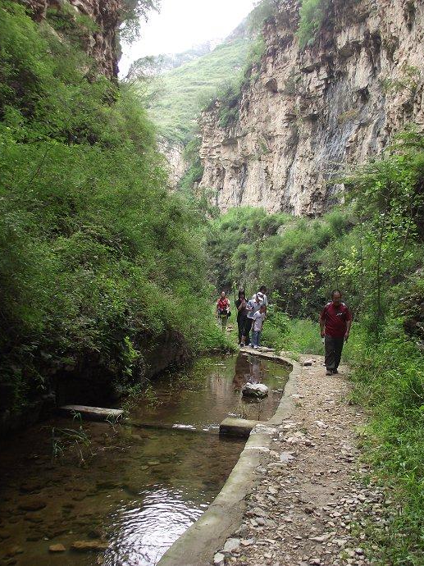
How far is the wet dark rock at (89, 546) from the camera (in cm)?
335.4
